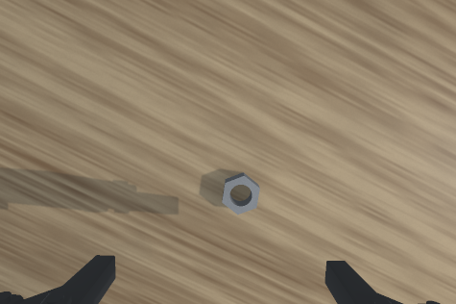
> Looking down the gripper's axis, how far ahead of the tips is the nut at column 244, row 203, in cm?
5.0 centimetres
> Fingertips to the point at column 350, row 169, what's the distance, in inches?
3.8 inches
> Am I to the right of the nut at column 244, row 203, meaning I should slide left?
Nope
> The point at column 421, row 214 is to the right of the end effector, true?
Yep
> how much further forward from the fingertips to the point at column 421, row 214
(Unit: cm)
5.5 centimetres
